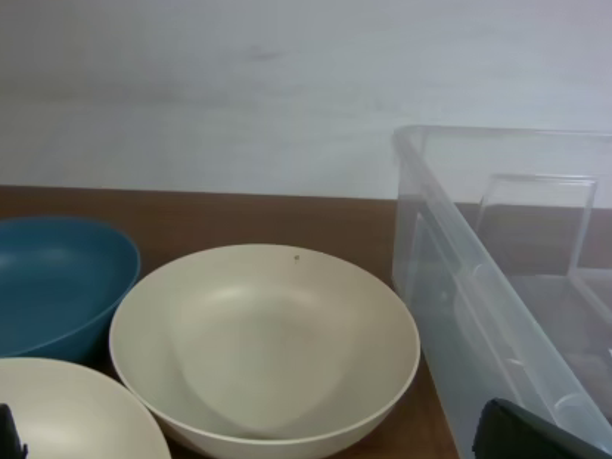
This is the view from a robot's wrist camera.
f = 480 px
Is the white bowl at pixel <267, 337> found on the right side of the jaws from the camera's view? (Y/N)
Y

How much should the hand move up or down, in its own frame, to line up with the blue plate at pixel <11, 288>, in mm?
down by 139 millimeters

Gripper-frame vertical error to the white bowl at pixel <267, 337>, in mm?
down by 147 millimeters

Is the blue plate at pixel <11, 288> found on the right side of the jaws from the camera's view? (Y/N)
N

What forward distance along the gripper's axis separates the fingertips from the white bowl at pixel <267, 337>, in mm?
239 millimeters

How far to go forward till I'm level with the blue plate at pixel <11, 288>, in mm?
300 millimeters

